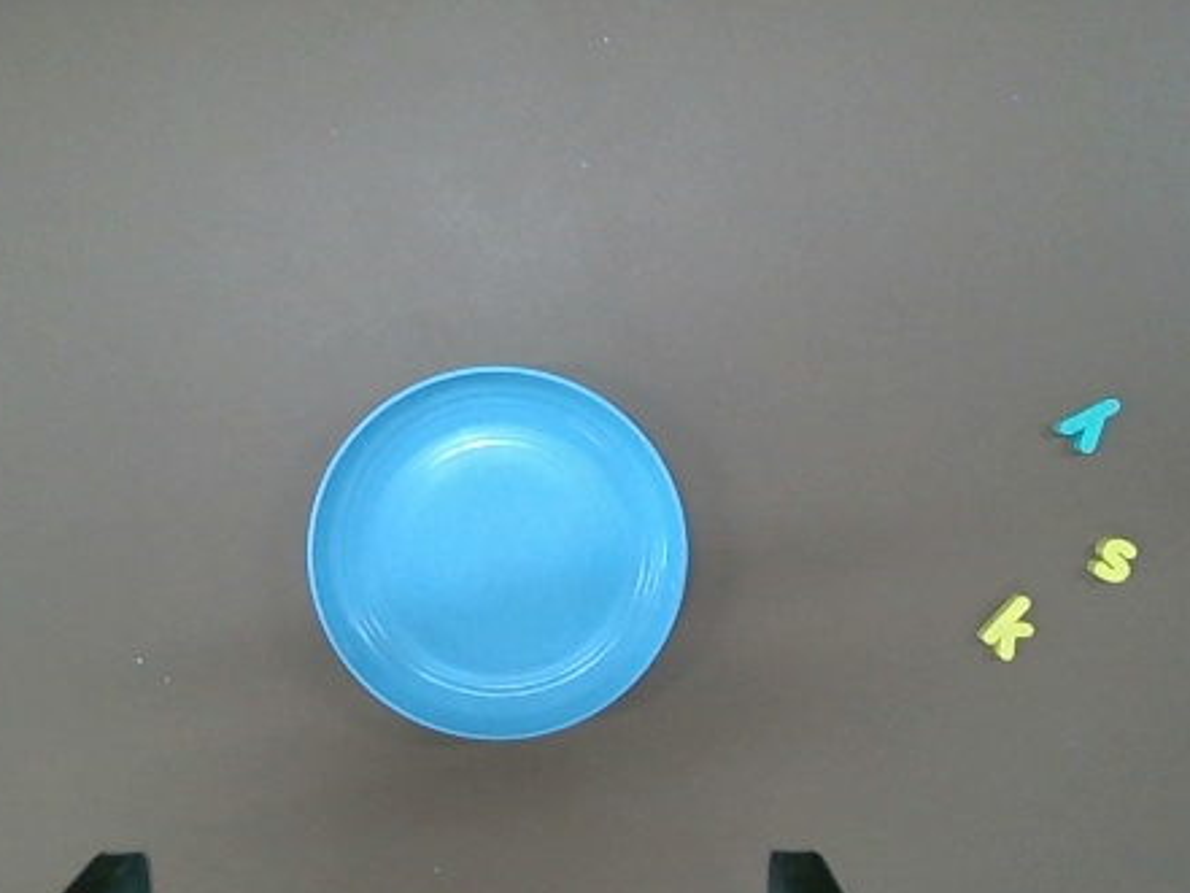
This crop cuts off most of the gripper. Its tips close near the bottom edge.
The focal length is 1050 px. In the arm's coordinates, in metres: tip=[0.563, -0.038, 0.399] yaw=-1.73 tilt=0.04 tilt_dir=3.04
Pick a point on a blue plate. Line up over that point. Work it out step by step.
Blue plate: pixel (500, 535)
Where the gripper would land: (508, 502)
Gap right in the picture ≈ -0.004 m
Gap up in the picture ≈ -0.018 m
Picture right, in the arm's axes = (cos(yaw), sin(yaw)) = (cos(-1.73), sin(-1.73)) = (-0.159, -0.987)
Picture up, in the arm's axes = (-sin(yaw), cos(yaw)) = (0.987, -0.159)
Move = gap right × picture right + gap up × picture up = -0.004 × (-0.159, -0.987) + (-0.018) × (0.987, -0.159) = (-0.017, 0.007) m
Goal = tip + move = (0.563, -0.038) + (-0.017, 0.007) = (0.546, -0.031) m
Distance to move = √((-0.017)² + 0.007²) = 0.018 m
Lined up to begin with (within 0.02 m)? 0.018 < 0.02, so yes
